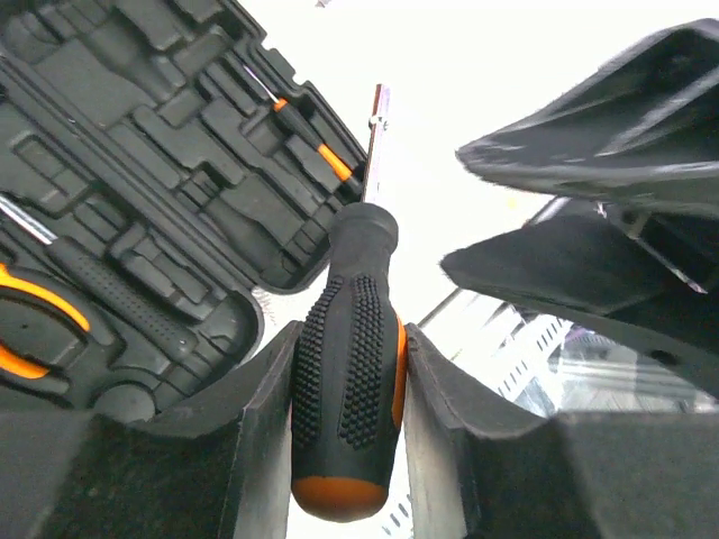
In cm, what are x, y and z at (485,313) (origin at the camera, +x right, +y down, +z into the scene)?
(12.8, 3.9, 45.3)

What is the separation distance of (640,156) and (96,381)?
30.1cm

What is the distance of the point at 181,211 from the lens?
28.4cm

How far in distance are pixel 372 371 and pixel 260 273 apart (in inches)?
9.13

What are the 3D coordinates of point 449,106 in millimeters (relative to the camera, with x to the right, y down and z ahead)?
(92, -178, 455)

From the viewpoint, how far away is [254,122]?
12.87 inches

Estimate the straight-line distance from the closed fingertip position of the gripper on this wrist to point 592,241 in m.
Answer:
0.097

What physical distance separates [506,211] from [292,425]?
0.426 m

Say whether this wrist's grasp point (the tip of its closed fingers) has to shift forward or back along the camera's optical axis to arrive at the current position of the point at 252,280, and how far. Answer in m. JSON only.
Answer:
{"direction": "forward", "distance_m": 0.154}

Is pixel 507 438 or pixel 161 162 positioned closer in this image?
pixel 507 438

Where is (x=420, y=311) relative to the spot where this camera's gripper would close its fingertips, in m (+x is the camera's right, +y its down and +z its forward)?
(0.059, 0.015, 0.263)

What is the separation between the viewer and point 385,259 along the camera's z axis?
13.9 centimetres

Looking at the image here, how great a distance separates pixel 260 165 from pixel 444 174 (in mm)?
201

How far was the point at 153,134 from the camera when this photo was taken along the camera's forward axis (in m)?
0.287

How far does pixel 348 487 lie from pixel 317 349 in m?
0.033

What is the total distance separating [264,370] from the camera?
0.099 metres

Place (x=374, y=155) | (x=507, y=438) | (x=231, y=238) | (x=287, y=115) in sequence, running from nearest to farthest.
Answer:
(x=507, y=438) → (x=374, y=155) → (x=231, y=238) → (x=287, y=115)

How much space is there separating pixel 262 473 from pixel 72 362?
0.244 metres

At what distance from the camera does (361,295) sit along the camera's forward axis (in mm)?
121

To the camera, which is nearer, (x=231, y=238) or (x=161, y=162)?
(x=161, y=162)

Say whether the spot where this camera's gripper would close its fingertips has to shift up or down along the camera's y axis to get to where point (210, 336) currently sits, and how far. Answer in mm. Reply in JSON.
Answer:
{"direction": "down", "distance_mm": 24}

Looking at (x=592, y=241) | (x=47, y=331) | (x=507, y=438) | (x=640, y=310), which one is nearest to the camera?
(x=507, y=438)

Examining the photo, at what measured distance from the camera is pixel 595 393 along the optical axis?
0.523 meters

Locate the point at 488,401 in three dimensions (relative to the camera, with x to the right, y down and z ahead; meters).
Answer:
(0.023, 0.023, 0.081)

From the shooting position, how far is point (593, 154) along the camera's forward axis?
0.115 meters

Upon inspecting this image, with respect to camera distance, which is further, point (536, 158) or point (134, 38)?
point (134, 38)

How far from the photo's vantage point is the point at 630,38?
60.8 cm
